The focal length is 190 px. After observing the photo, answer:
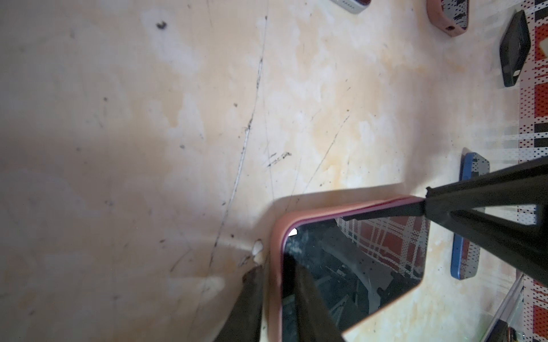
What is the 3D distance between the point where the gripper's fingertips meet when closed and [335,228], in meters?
0.041

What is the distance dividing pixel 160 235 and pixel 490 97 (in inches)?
17.95

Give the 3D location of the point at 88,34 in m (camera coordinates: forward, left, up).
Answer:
(0.065, 0.063, 0.042)

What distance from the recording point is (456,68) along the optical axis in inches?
8.90

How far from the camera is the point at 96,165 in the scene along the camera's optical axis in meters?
0.066

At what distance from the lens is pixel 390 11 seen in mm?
154

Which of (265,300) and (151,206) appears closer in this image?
(151,206)

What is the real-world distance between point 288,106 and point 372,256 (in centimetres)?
10.5

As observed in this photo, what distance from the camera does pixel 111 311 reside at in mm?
69

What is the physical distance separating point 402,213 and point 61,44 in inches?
7.59

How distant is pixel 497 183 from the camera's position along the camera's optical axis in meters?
0.133

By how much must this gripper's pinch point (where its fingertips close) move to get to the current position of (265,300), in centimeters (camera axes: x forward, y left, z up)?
(0.6, 0.6, -1.3)

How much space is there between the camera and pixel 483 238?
132mm

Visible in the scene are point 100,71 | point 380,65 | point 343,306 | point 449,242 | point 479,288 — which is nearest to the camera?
point 100,71

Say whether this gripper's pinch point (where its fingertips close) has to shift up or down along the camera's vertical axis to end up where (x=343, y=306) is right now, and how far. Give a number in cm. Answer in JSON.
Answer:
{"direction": "down", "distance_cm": 2.5}

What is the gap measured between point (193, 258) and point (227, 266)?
0.016 meters

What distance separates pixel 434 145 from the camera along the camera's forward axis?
0.200 m

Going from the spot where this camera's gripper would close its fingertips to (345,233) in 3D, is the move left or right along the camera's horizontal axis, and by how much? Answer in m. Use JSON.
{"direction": "right", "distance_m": 0.040}

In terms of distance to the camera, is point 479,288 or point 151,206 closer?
point 151,206

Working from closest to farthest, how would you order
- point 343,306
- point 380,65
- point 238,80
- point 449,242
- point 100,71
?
point 100,71
point 238,80
point 343,306
point 380,65
point 449,242

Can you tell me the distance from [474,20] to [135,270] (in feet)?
1.388

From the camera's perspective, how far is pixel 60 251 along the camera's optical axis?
62 mm

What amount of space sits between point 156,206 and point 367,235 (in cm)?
11.9

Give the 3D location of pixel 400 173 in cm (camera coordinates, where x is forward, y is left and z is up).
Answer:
(16.6, -10.5, -0.4)

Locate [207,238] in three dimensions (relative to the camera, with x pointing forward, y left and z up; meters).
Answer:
(0.086, 0.031, -0.029)

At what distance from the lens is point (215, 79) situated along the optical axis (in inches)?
3.39

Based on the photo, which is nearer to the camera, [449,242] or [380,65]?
[380,65]
